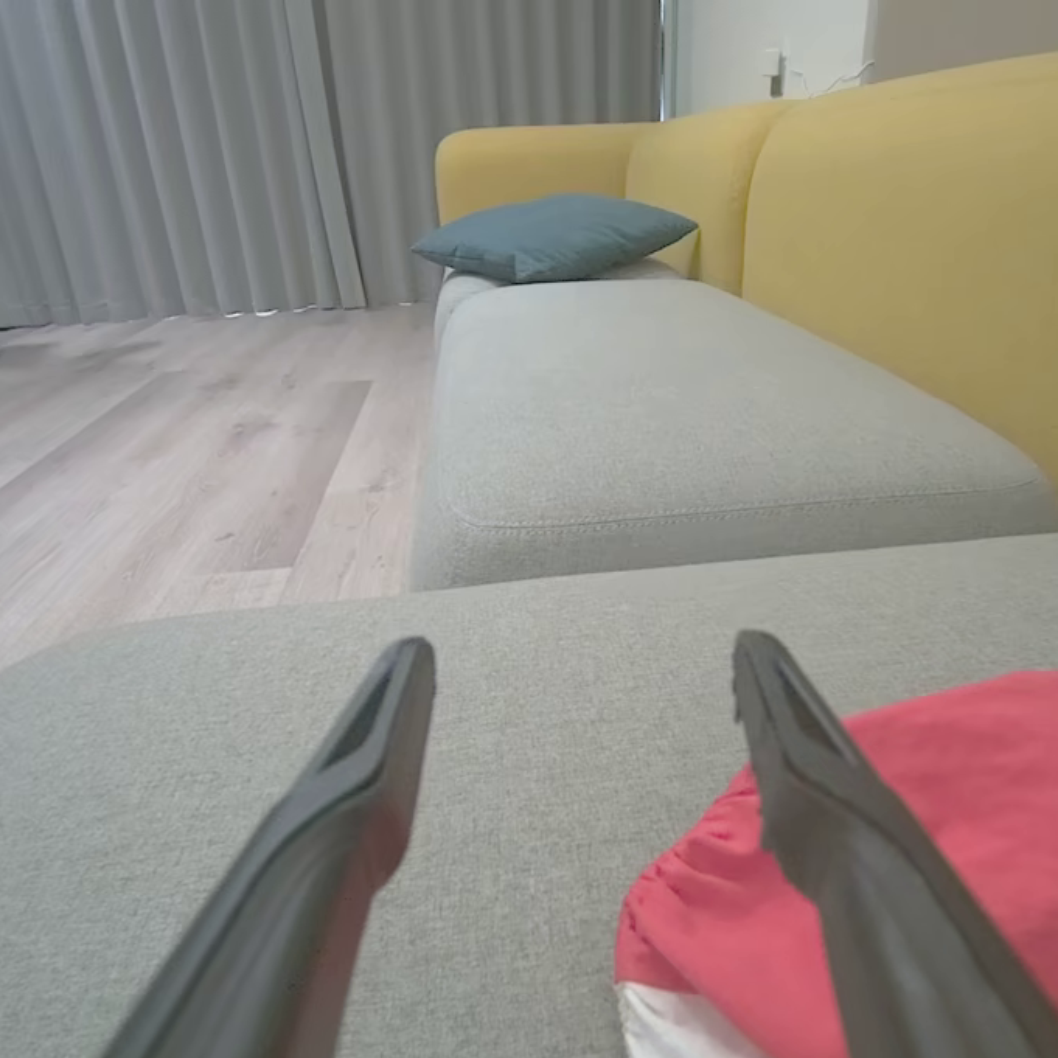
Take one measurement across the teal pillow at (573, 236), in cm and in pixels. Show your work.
True size ≈ 64.7 cm
Edges: (413, 246), (692, 230)
Size in pixels = √((692 − 413)² + (246 − 230)²) = 279 px
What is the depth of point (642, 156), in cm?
233.2
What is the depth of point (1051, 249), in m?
0.696
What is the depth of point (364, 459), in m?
1.709
